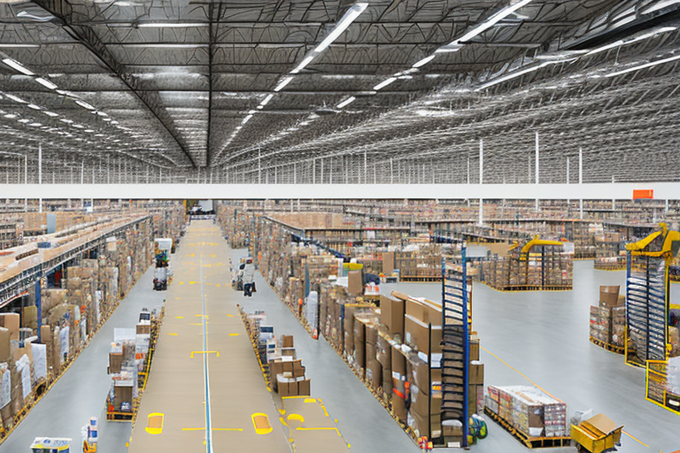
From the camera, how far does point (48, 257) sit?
8.69 m

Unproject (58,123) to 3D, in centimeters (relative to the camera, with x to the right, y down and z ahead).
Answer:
(-1108, -407, 2248)

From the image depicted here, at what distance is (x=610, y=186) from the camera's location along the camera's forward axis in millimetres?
22234

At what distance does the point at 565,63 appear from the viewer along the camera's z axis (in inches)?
524

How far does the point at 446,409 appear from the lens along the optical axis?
6512 millimetres

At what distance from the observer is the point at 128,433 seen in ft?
22.6

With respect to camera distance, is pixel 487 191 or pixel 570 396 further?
pixel 487 191

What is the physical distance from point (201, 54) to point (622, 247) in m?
17.6

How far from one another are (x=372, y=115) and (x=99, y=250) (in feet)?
36.8

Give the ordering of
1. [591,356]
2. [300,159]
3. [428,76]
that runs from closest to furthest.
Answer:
[591,356]
[428,76]
[300,159]

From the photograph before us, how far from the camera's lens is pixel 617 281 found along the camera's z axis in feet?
61.8

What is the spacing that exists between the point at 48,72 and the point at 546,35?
11.4 metres

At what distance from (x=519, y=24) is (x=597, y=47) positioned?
5.41 feet

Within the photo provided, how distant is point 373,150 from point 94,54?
24867 mm

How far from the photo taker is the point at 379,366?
26.3ft

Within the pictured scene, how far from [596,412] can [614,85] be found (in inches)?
388

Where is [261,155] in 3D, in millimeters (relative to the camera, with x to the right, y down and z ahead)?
(-5148, -4682, 37469)

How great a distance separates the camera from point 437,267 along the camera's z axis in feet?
65.2

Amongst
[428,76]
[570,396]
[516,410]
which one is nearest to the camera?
[516,410]

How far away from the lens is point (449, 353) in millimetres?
6566

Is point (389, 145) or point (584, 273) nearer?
point (584, 273)

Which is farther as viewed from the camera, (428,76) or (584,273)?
(584,273)

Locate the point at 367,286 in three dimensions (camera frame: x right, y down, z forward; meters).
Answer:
(0.49, 1.08, 10.27)
